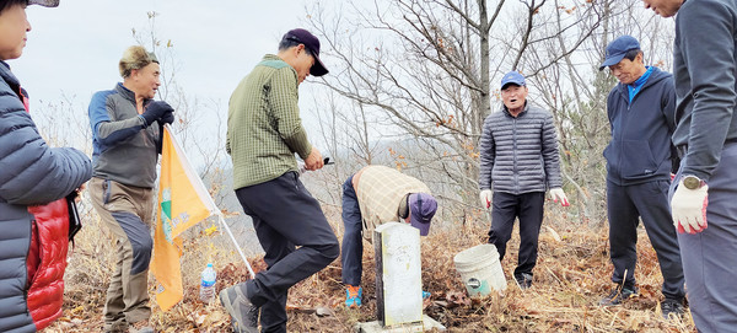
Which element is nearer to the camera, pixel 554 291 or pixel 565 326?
pixel 565 326

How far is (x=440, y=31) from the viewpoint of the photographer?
23.0ft

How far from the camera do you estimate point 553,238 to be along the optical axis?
661cm

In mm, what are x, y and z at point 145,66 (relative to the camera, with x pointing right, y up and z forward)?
(-1863, 831, 3732)

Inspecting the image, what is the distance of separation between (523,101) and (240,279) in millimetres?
3713

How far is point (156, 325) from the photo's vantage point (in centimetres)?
392

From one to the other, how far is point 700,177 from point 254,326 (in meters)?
2.70

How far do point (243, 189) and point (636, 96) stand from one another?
10.7 ft

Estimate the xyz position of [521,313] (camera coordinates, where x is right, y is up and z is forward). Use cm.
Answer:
(124, -120, 363)

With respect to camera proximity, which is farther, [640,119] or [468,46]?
[468,46]

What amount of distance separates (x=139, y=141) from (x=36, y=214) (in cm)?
199

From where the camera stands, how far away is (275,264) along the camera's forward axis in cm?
298

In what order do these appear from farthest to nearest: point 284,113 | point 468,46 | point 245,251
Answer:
point 468,46
point 245,251
point 284,113

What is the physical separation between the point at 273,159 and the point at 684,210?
221cm

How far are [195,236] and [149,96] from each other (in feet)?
14.4

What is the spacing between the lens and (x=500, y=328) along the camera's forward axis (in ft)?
11.5

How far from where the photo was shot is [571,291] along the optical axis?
438 cm

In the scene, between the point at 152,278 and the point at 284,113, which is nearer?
the point at 284,113

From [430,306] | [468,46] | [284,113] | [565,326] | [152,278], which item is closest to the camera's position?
[284,113]

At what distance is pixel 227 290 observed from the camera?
3.13 m

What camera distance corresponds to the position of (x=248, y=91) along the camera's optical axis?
9.70 ft

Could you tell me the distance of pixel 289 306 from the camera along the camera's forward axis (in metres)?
4.12

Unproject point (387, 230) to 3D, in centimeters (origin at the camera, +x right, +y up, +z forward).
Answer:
(15, -52, 361)
